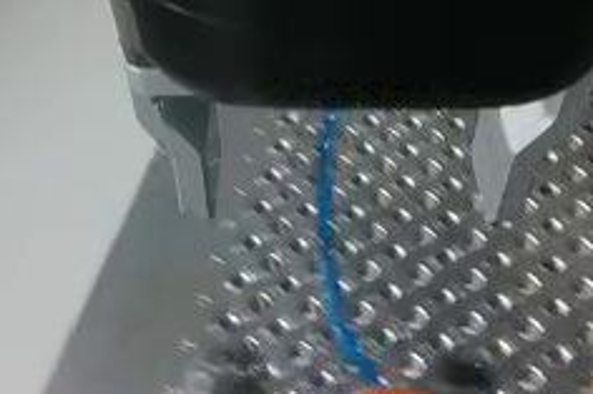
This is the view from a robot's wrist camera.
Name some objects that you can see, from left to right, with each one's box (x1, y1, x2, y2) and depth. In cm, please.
blue cable: [314, 110, 379, 384], 35.7 cm
black screw: [435, 354, 495, 391], 26.2 cm

